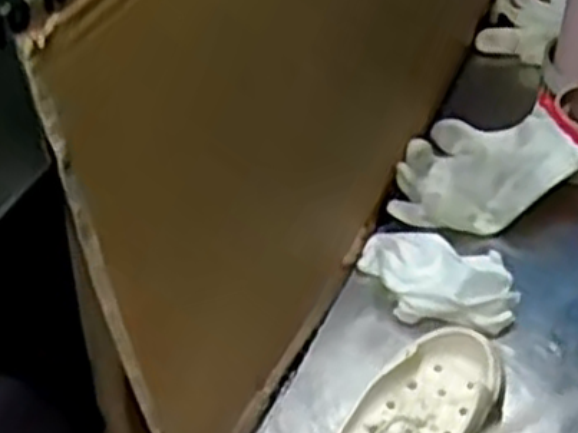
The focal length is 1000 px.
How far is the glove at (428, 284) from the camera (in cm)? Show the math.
Endpoints: (357, 270), (517, 292)
Actual size ≈ 12.7 cm
Size in pixels = √((517 − 357)² + (292 − 270)²) = 162 px
Depth = focal length × actual size / size in pixels = 1000 × 12.7 / 162 = 78.4 cm
